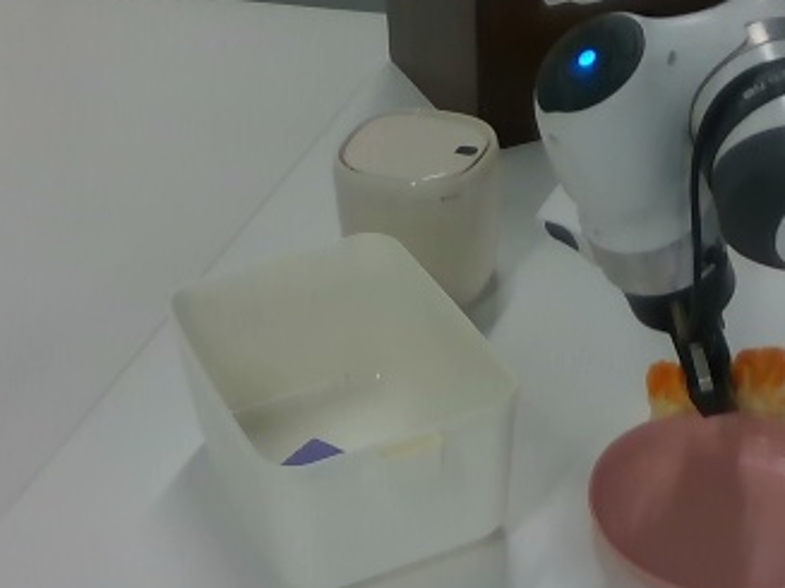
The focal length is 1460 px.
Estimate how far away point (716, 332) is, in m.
1.01
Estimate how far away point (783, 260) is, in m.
0.81
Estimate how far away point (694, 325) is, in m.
0.98
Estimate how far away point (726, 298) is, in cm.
97.8
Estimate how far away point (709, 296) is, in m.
0.96
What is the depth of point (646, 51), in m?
0.82
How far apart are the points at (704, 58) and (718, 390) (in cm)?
25.5
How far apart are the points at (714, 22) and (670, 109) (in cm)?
5.6
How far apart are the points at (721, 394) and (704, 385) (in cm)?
1.3
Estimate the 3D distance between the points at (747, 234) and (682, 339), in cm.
19.3
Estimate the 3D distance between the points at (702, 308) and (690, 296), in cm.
1.8
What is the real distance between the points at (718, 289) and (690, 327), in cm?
3.2
